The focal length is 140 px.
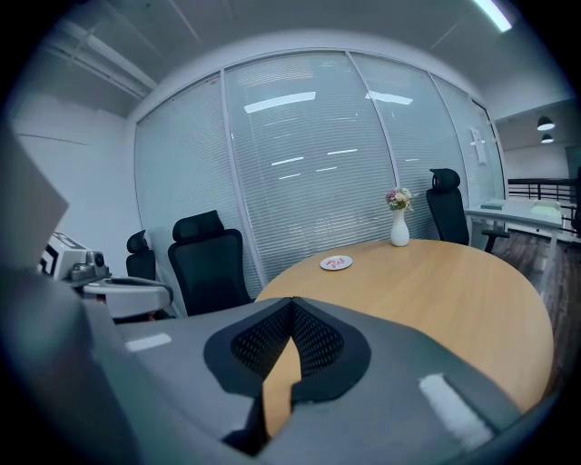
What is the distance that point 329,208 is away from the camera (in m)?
0.86

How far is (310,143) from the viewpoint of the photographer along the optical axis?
793 mm

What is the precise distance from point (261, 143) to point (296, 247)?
73.6 cm

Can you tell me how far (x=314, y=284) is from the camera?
1.715 feet

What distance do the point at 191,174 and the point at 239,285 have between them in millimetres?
855

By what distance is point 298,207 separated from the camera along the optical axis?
86.6 centimetres

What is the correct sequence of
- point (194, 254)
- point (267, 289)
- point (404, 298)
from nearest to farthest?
point (404, 298) → point (267, 289) → point (194, 254)

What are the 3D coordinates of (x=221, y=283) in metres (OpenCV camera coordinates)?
(-0.427, 0.323, 0.757)

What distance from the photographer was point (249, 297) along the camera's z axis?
2.619ft

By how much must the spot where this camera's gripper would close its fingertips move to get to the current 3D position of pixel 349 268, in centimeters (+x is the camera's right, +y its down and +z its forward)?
(26.4, 11.4, 47.2)

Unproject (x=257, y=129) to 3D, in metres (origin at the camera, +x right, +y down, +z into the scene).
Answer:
(-0.232, -0.687, 0.787)

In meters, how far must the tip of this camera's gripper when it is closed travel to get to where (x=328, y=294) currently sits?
0.41

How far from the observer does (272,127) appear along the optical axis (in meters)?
0.78

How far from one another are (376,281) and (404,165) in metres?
0.88

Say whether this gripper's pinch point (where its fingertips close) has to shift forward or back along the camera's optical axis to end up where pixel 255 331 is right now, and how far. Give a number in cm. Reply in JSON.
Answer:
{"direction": "back", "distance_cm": 4.1}

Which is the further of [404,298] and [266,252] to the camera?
[266,252]

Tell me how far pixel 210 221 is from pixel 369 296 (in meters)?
0.89

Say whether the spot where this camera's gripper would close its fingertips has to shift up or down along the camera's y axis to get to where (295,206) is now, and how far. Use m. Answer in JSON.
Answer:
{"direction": "up", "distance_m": 0.210}

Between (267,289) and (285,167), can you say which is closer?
(267,289)

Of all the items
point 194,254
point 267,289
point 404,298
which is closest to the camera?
point 404,298

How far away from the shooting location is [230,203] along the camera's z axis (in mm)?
864

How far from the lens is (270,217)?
88.5 centimetres

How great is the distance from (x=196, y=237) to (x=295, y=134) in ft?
2.99

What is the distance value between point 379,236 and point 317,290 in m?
0.67

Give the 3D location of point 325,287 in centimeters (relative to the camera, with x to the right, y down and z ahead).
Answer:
(12.8, 21.5, 49.3)

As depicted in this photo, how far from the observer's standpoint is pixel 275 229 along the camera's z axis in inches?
35.28
